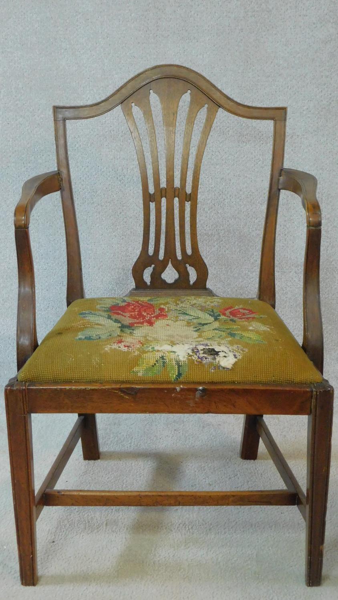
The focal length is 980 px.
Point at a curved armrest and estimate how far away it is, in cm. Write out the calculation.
Position in the image: (311, 260)
Endpoints: (302, 172), (322, 372)
Apparent span = sqrt((322 - 302)^2 + (372 - 172)^2) = 201 px
Physical span ≈ 36.8 cm
Distance from the camera = focal length * physical span / apparent span = 980 * 36.8 / 201 = 179.4 cm
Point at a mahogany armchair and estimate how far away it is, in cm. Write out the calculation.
Position in the image: (171, 327)
Endpoints: (167, 504), (171, 65)
Apparent span = sqrt((171 - 167)^2 + (504 - 65)^2) = 439 px
Physical span ≈ 80.3 cm
Distance from the camera = focal length * physical span / apparent span = 980 * 80.3 / 439 = 179.3 cm
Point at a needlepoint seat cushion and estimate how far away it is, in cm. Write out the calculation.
Position in the image: (169, 344)
Endpoints: (42, 341), (301, 349)
Apparent span = sqrt((301 - 42)^2 + (349 - 341)^2) = 259 px
Physical span ≈ 45.9 cm
Distance from the camera = focal length * physical span / apparent span = 980 * 45.9 / 259 = 173.7 cm
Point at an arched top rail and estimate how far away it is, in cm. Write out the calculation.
Position in the image: (167, 74)
Endpoints: (55, 106), (286, 110)
Apparent span = sqrt((286 - 55)^2 + (110 - 106)^2) = 231 px
Physical span ≈ 47.8 cm
Distance from the camera = focal length * physical span / apparent span = 980 * 47.8 / 231 = 202.8 cm
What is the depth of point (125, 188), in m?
2.450
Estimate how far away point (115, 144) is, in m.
2.416
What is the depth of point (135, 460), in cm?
222.3
